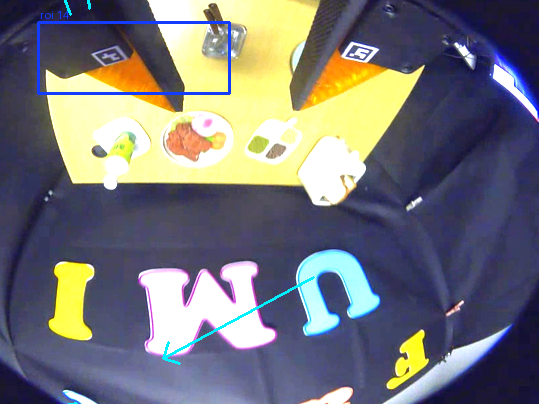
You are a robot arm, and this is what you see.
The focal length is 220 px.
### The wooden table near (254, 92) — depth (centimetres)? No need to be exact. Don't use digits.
fifty-one centimetres

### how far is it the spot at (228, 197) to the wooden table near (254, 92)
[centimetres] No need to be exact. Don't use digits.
forty-six centimetres

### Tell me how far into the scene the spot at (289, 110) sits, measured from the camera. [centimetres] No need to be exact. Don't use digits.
sixty centimetres

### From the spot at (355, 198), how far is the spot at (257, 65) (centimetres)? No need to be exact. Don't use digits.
eighty-seven centimetres

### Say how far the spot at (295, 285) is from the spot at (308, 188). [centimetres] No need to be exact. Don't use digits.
forty centimetres

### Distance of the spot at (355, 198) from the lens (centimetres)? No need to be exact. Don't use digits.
one hundred eight centimetres

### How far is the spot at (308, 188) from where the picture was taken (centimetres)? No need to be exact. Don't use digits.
eighty centimetres

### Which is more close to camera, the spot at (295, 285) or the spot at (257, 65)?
the spot at (257, 65)

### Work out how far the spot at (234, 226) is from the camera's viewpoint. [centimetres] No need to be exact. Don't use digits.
seventy-five centimetres

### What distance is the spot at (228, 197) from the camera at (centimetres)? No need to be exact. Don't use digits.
eighty-three centimetres

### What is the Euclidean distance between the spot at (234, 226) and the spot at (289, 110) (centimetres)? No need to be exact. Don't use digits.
forty-seven centimetres

